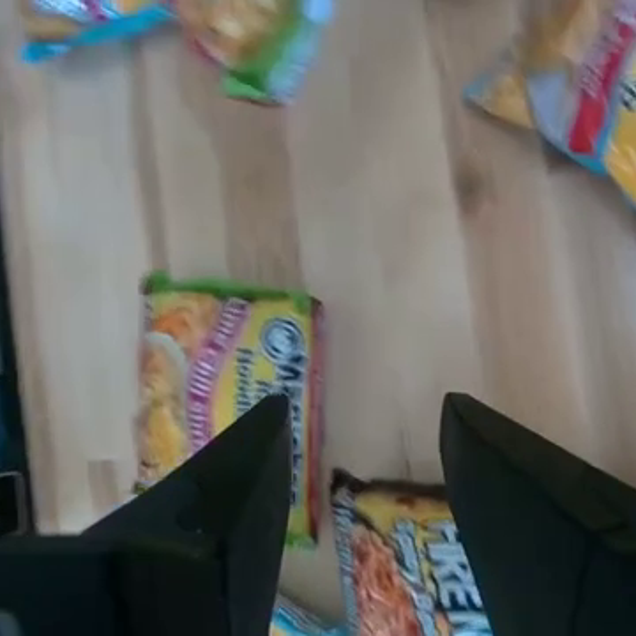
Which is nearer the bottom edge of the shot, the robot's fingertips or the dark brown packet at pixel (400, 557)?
The dark brown packet at pixel (400, 557) is closer to the bottom edge than the robot's fingertips.
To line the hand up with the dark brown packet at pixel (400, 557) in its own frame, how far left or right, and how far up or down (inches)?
The sideways and vertical offset from the gripper's axis to the dark brown packet at pixel (400, 557) is 1.0 inches to the right and 4.9 inches down.
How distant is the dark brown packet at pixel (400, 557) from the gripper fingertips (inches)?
Looks like 6.4 inches.
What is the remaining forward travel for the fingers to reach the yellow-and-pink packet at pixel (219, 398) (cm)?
That'd be 16.7 centimeters.
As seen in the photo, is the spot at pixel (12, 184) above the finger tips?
Yes.
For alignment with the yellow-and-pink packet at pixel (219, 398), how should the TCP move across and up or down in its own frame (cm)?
It's 6.1 centimeters to the left and 8.5 centimeters down in the gripper's frame.
